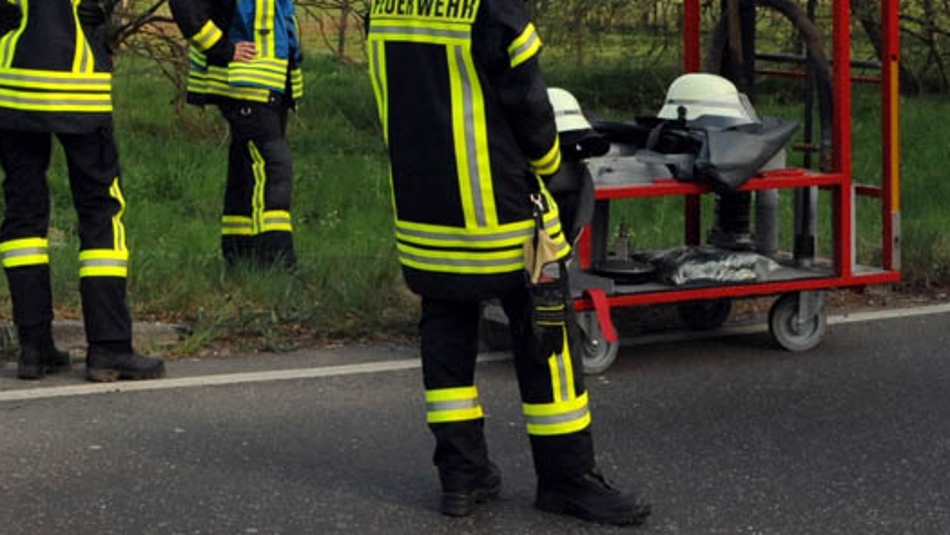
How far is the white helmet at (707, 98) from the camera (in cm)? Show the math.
Edges: (657, 113), (758, 117)
Physical size: about 39.2 cm
Size in pixels = sqrt((758 - 657)^2 + (117 - 113)^2) = 101 px
Focal length: about 1740 px
Distance from the camera = focal length * physical size / size in pixels = 1740 * 39.2 / 101 = 675.3 cm
